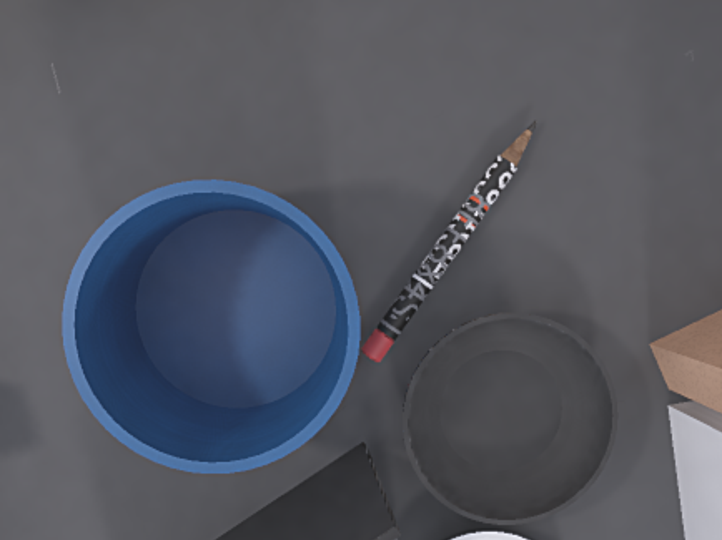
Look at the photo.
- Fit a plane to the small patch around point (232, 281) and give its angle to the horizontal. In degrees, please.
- 0 degrees.
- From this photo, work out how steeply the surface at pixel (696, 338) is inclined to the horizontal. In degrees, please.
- 90 degrees.
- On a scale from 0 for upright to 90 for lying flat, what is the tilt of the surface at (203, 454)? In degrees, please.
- 2 degrees.
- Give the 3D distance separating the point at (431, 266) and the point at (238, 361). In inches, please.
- 4 in.
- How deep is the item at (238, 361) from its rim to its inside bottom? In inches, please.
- 3 in.
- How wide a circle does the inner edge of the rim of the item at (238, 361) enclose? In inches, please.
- 4 in.
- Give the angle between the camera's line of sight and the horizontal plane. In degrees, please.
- 87 degrees.
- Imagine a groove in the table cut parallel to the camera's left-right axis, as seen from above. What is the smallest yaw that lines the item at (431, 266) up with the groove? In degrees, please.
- 55 degrees.
